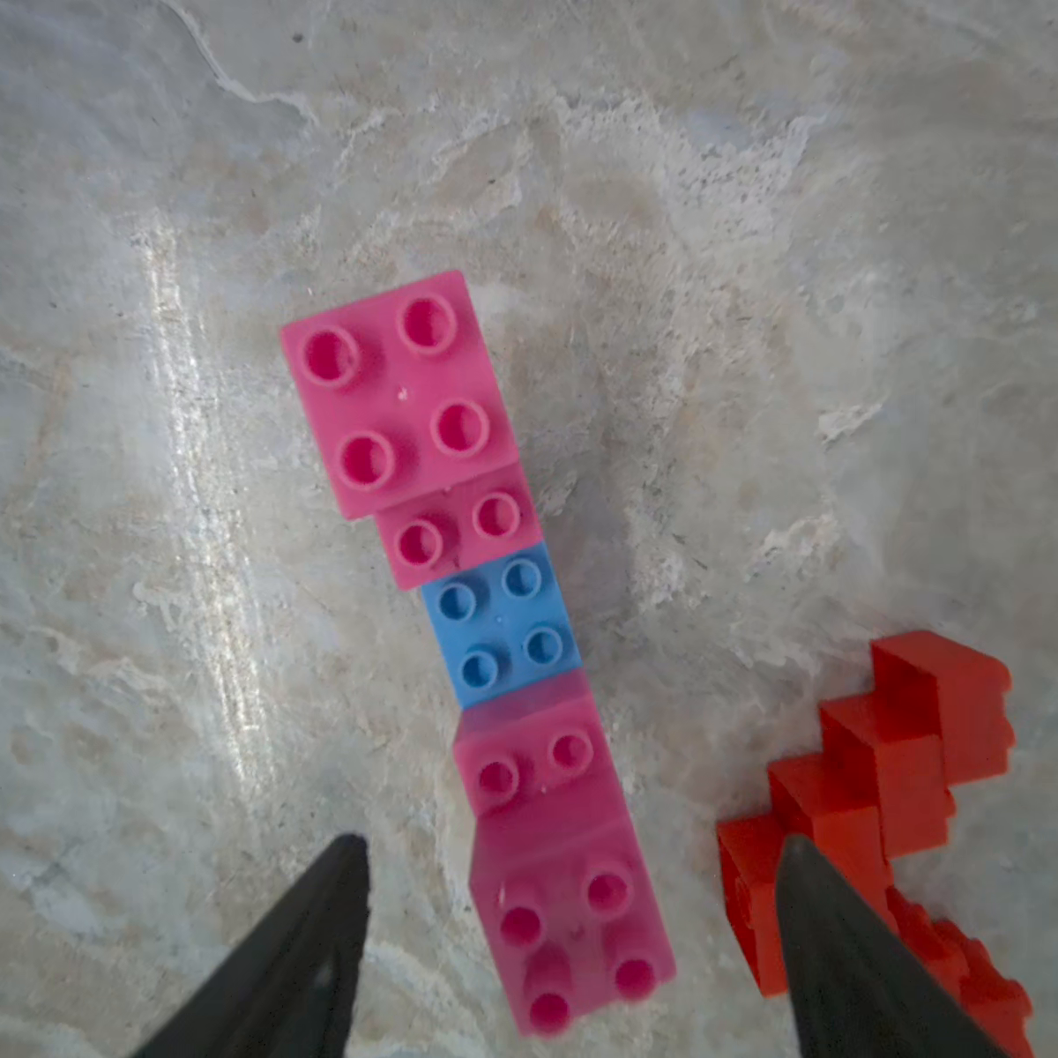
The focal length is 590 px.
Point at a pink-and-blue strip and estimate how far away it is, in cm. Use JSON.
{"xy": [500, 633], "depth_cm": 14.5}
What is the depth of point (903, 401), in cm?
18.6
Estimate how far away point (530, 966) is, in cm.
10.9
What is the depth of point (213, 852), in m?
0.182
